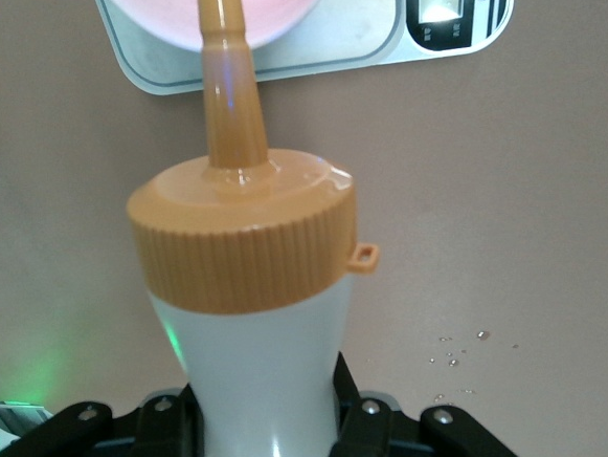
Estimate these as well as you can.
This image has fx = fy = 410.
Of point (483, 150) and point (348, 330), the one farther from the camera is point (348, 330).
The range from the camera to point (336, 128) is 257 mm.
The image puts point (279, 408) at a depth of 114 mm.
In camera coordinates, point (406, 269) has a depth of 315 mm.
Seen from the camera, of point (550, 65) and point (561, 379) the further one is point (561, 379).
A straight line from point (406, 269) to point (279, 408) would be 220 mm long.
